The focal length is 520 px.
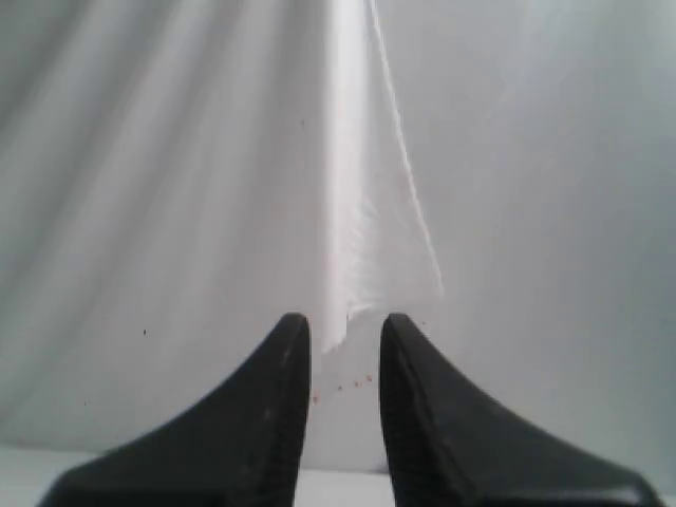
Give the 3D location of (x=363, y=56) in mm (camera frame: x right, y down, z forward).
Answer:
(33, -218, 644)

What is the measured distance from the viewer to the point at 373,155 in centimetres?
66.1

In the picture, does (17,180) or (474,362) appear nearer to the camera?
(474,362)

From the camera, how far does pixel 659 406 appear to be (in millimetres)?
623

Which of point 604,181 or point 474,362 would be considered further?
point 474,362

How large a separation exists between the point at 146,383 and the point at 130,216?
255mm

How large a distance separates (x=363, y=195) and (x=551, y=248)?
0.780 ft

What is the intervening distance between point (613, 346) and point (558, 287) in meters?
0.094

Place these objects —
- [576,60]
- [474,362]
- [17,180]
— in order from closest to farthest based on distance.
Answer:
[576,60] → [474,362] → [17,180]

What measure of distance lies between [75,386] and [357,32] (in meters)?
0.676

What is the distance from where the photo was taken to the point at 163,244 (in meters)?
0.750

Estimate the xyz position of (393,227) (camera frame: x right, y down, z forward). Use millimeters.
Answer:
(73, -7, 671)

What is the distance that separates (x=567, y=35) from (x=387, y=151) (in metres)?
0.241

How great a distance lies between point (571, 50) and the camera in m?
0.600

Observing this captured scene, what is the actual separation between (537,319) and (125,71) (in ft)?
2.083

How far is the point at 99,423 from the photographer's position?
81.9 cm

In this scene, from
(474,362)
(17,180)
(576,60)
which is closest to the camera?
(576,60)

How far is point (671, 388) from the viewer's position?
24.33 inches

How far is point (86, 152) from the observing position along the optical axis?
29.68 inches

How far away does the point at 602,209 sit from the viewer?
2.023 ft

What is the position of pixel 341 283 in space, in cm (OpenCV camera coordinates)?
(0.6, 6.4, 66.3)

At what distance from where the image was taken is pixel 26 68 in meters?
0.758

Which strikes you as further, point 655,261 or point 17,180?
point 17,180
